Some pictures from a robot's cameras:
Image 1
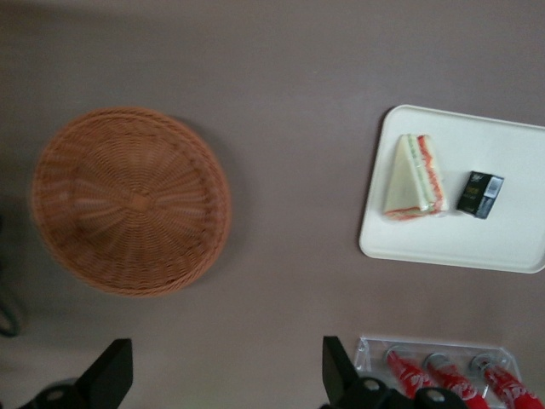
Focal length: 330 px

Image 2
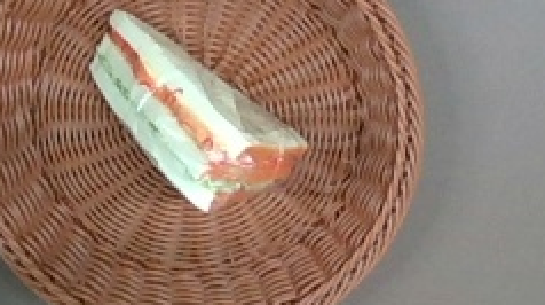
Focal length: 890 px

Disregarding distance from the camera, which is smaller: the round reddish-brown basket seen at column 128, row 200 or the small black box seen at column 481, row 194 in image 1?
The small black box
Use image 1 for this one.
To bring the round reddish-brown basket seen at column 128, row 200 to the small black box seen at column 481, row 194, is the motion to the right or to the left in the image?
Right
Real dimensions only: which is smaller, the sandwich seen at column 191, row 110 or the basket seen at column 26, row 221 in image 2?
The sandwich
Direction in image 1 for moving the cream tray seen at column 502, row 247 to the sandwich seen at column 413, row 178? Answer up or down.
Up
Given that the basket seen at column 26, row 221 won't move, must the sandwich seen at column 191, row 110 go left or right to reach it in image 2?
Left
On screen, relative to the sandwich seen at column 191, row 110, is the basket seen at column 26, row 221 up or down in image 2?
Down
